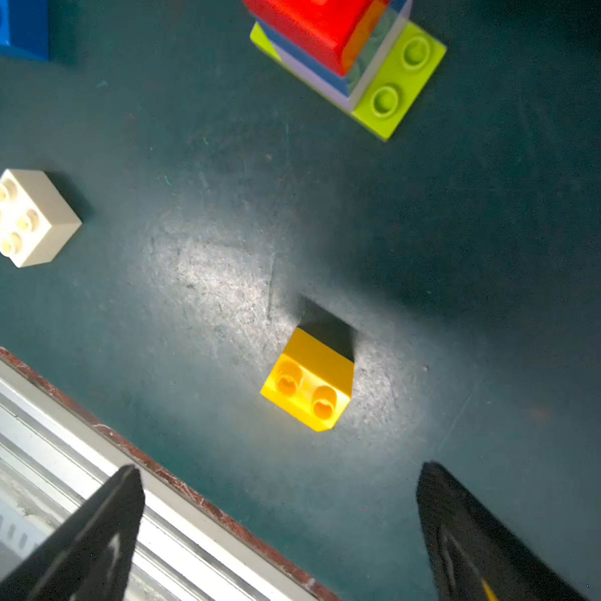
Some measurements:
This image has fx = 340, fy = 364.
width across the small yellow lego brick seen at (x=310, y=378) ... 3.1 centimeters.
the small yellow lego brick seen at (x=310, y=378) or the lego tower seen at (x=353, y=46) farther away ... The small yellow lego brick.
